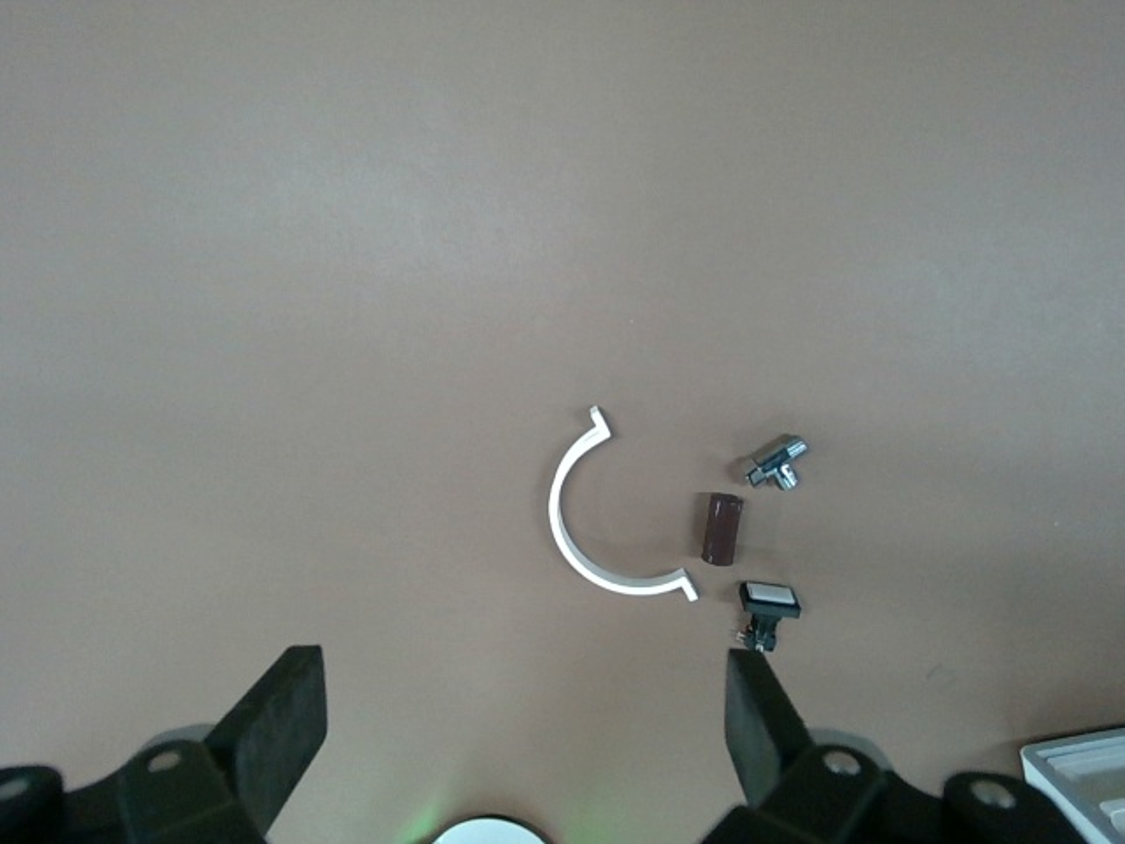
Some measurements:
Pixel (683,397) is 0.0 centimeters above the table.
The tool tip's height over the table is 46.7 centimeters.
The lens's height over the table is 61.7 centimeters.
